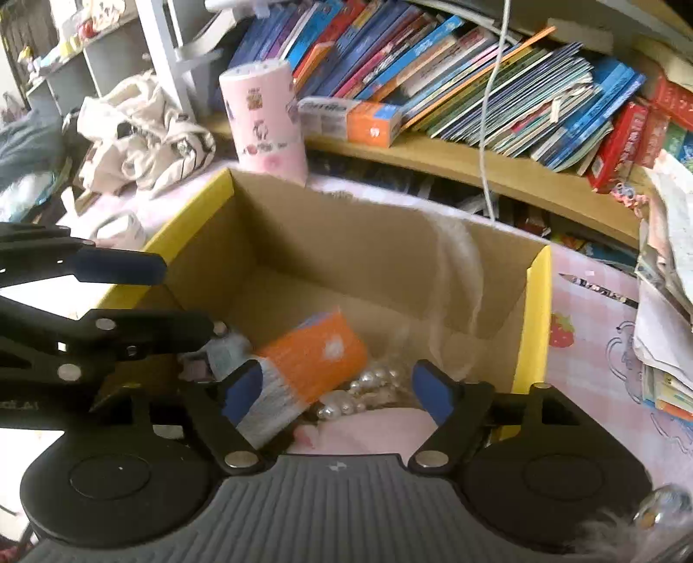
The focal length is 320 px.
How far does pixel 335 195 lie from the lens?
0.21 metres

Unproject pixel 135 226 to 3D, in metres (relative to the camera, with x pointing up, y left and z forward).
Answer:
(0.076, 0.245, 0.338)

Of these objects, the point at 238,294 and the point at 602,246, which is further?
the point at 602,246

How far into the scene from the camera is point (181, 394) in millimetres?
82

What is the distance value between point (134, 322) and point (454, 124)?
1.374 feet

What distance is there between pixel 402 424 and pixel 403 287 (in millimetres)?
111

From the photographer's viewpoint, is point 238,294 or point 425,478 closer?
point 425,478

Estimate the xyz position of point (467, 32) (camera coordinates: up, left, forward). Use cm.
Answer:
(30.8, -15.9, 27.3)

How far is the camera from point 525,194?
0.33 m

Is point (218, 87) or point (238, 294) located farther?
point (218, 87)

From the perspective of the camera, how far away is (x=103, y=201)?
18.53 inches

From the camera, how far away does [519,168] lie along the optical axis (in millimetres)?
349

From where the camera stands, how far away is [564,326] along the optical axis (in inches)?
10.07

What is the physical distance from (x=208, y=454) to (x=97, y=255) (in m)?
0.14

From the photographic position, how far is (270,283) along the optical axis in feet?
1.02

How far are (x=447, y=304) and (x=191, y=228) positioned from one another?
0.657 feet

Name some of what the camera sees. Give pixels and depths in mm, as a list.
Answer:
- books (498,95): 305 mm
- sheer ribbon (459,268): 203 mm
- orange carton (312,355): 198 mm

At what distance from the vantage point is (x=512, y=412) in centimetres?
7.1
